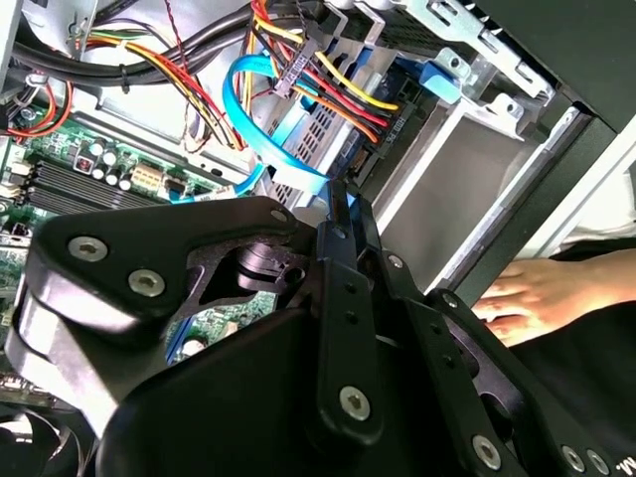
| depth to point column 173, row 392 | 6.0 cm |
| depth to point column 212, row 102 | 22.0 cm |
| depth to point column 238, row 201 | 10.8 cm |
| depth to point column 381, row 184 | 18.4 cm |
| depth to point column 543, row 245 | 45.6 cm |
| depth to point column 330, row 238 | 11.5 cm |
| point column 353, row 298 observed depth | 9.0 cm |
